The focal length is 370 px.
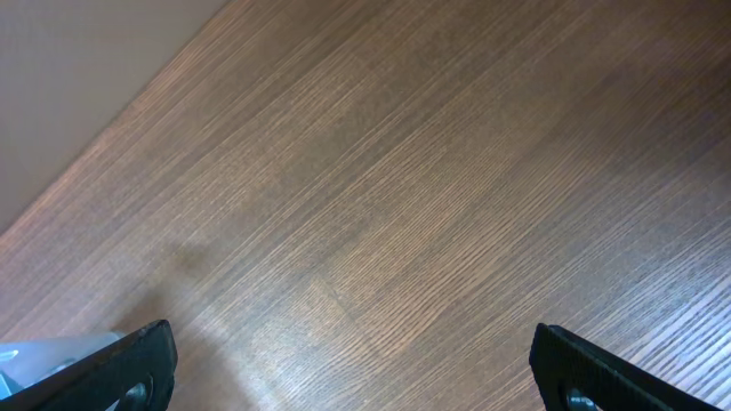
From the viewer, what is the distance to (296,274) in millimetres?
351

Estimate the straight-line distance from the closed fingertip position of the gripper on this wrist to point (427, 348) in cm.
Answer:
25.0

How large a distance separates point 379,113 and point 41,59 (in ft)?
1.00

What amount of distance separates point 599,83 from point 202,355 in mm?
445

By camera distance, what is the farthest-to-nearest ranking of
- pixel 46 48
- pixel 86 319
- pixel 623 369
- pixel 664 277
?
pixel 86 319, pixel 46 48, pixel 664 277, pixel 623 369

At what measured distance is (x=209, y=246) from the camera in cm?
37.2

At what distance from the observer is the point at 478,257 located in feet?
1.06

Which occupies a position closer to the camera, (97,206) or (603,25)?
(603,25)

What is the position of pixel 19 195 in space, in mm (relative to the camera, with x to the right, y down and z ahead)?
(-381, -9, 408)

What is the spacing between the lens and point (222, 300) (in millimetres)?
361

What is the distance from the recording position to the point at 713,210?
295 mm

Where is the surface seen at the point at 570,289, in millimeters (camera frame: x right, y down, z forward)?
(173, 71, 306)

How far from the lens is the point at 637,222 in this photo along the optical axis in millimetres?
304

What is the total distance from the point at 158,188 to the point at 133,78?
12.5 centimetres

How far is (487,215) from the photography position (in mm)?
327

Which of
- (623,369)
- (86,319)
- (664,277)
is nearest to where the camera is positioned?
(623,369)

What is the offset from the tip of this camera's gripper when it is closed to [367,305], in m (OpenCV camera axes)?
(0.005, 0.057, 0.240)

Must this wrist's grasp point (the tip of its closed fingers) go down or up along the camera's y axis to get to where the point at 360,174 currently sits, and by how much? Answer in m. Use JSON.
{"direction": "up", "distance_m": 0.063}

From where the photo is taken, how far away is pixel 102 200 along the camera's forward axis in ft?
1.32

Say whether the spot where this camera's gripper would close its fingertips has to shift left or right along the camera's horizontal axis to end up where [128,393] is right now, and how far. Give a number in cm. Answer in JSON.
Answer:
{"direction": "left", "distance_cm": 4.8}

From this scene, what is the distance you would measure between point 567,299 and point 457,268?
9.2 centimetres

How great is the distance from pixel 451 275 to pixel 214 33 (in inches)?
14.05

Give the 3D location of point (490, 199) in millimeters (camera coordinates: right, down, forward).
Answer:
(114, -4, 328)

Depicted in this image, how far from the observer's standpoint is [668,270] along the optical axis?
11.62 inches

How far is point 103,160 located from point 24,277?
0.16 m

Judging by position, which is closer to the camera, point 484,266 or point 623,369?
point 623,369

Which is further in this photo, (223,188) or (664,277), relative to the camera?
(223,188)
